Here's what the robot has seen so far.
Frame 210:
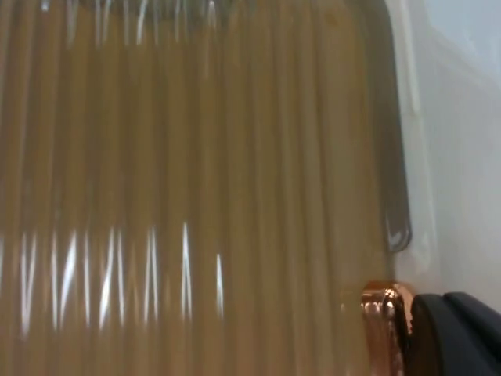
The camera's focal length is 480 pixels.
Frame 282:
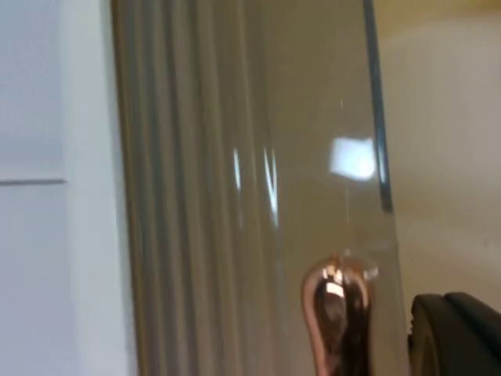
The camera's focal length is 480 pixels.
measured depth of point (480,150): 308 mm.
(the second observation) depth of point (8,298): 357 mm.
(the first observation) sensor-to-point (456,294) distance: 117 mm.
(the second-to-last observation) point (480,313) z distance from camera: 105 mm.
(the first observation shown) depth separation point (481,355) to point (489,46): 169 mm.
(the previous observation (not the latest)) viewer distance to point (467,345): 92 mm.
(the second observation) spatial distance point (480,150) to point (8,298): 345 mm.
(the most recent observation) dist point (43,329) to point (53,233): 76 mm.
